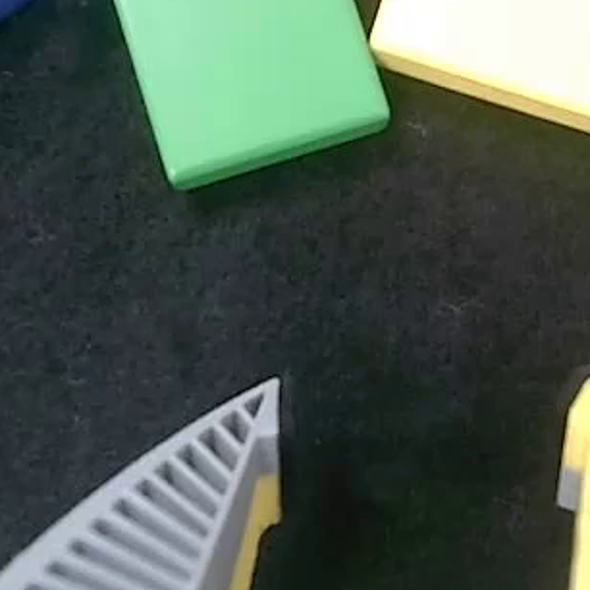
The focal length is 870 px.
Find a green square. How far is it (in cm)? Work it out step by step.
Position in the image: (257, 76)
Opposite edges: (140, 81), (357, 14)
Span in the image = sqrt((357 - 140)^2 + (81 - 14)^2) = 227 px
Physical span: about 3.4 cm
Distance = focal length * physical span / span in the image = 870 * 3.4 / 227 = 13.0 cm
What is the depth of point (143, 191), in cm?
13.8
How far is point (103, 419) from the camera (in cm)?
13.4
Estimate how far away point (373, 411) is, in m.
0.134
